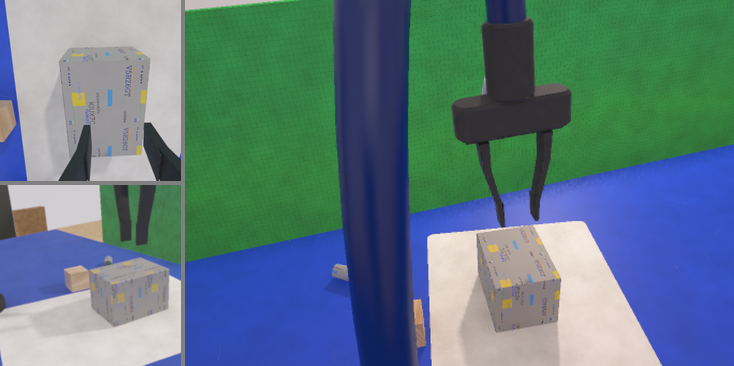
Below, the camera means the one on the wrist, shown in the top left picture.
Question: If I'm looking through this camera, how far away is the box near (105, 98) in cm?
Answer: 16.8 centimeters

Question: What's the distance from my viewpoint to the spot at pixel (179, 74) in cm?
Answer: 23.8 centimeters

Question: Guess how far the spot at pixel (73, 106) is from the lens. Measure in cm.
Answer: 17.1 centimeters

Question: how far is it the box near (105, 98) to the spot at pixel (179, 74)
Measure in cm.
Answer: 13.5 centimeters

